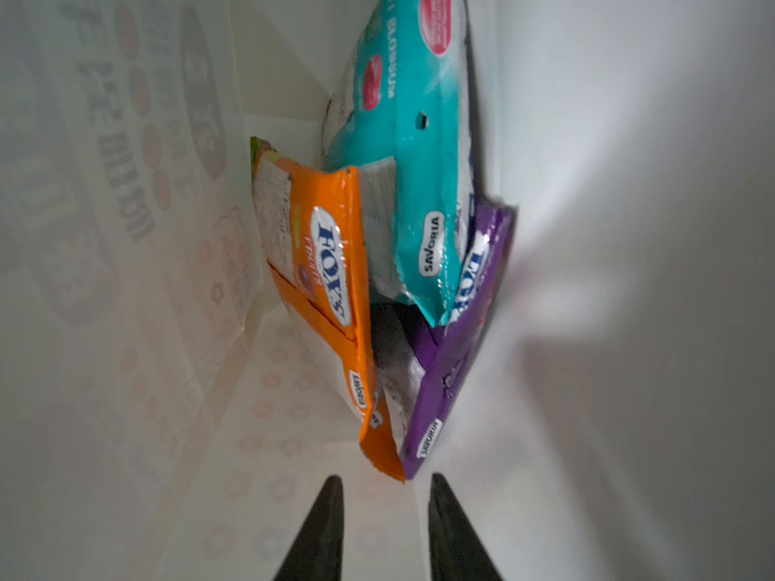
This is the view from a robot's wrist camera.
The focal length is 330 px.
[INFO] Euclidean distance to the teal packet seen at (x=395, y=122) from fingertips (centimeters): 10.9
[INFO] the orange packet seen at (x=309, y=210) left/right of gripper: left
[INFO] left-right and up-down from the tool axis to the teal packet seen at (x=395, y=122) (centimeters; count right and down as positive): (0.7, -8.9)
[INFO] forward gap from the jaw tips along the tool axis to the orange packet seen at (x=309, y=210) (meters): 0.063
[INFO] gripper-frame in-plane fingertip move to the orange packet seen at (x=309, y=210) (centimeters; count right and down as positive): (-2.5, -6.1)
